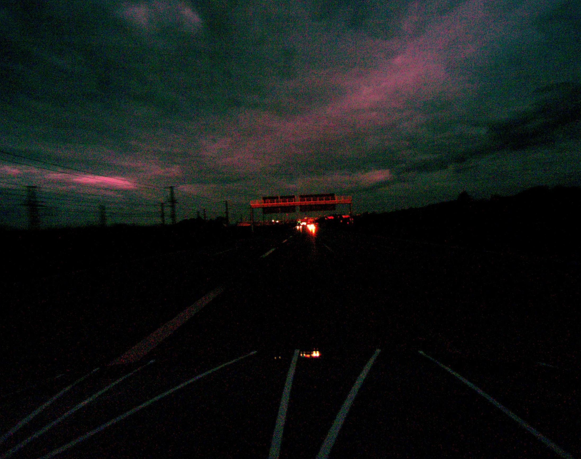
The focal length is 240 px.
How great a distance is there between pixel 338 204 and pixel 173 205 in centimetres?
3984

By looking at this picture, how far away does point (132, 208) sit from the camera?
5036 centimetres

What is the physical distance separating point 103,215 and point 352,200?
57089 millimetres

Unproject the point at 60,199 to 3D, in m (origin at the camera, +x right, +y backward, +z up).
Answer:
(-28.84, -31.24, 3.73)

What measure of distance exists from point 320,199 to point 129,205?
39.7 metres

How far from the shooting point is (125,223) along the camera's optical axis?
21.7 meters

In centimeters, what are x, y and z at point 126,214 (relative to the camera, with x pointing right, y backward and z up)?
(-3665, -5518, 344)

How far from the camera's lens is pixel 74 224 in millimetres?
16763

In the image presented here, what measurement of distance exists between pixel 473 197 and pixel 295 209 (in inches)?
1691

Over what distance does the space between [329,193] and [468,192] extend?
43720 mm

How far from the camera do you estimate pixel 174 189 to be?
2313 inches

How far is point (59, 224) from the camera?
18.1 metres

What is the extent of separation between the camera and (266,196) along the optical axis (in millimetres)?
60749

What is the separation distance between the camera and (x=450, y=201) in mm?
76468

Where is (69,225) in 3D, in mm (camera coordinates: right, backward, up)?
(-14781, -16614, 270)

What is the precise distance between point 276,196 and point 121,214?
35107mm

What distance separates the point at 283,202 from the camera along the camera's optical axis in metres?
59.3

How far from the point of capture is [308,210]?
6045 centimetres
